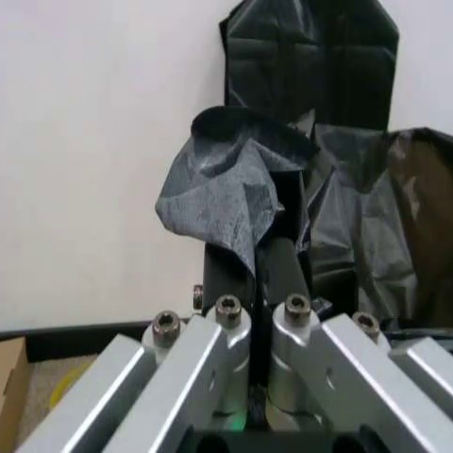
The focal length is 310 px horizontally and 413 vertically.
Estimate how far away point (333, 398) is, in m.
0.07
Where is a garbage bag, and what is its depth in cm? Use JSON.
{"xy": [303, 56], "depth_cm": 53.8}
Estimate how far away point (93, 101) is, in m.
0.54
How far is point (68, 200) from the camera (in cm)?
57.3
